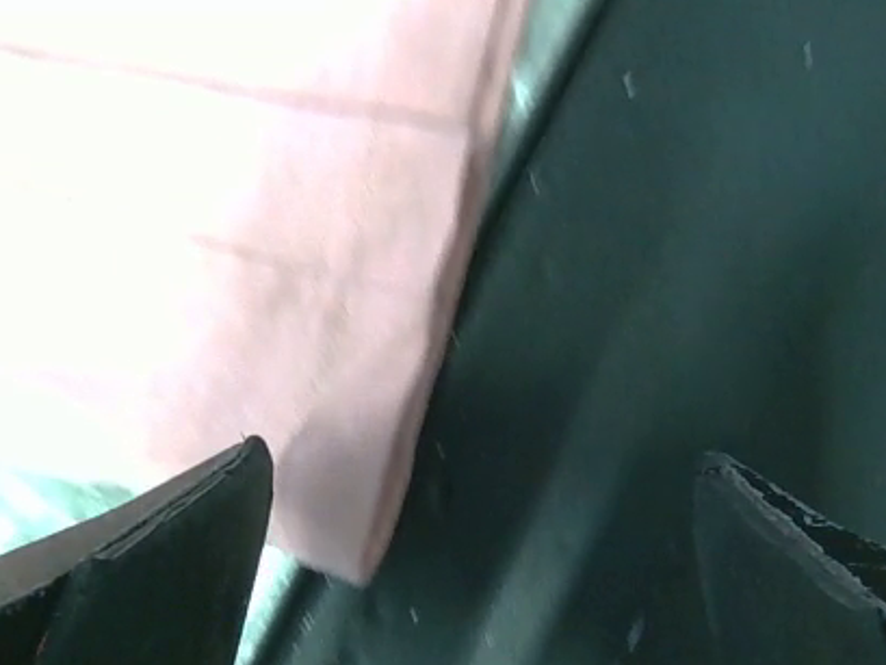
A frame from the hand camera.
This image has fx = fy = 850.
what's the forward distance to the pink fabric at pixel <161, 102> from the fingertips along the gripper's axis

7.9 centimeters

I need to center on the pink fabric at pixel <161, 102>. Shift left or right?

Left

